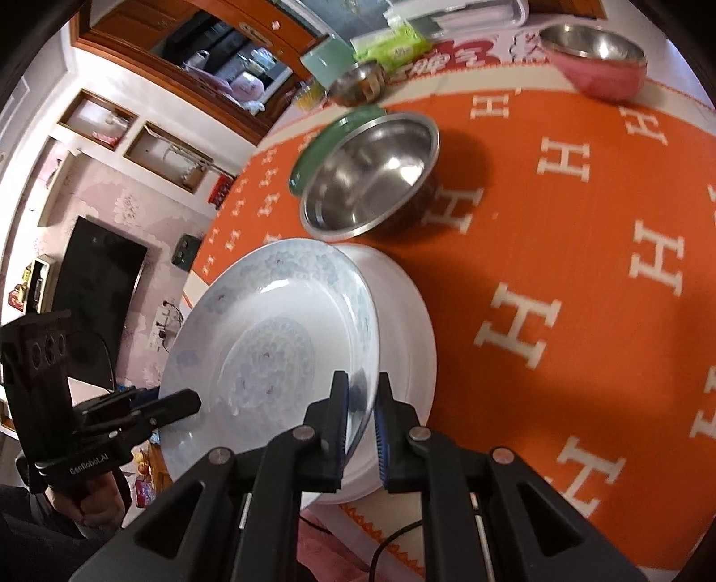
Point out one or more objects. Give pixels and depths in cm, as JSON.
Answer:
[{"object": "blue plate", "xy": [268, 349], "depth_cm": 17.0}]

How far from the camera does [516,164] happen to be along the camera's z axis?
0.180 m

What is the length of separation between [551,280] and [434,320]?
88 mm

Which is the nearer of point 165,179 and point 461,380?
point 461,380

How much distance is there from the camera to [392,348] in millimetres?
182

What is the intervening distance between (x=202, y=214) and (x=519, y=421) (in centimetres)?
203.5

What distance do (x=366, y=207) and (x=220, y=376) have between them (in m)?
0.213

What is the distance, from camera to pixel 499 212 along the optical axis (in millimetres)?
180

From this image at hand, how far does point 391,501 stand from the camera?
0.527ft

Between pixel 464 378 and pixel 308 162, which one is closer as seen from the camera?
pixel 464 378

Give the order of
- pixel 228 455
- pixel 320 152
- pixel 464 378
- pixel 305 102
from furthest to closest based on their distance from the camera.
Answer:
pixel 305 102 > pixel 320 152 > pixel 464 378 > pixel 228 455

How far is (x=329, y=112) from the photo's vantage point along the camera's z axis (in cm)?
45.2

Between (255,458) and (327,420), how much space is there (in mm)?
28

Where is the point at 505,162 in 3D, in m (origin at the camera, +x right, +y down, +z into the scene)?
(0.126, -0.125, 0.187)

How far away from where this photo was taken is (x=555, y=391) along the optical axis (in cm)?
12.4

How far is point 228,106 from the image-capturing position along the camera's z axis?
1.040m

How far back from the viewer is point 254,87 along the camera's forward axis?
1164 mm

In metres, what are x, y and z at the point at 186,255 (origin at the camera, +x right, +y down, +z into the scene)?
(-1.093, -0.331, 1.468)
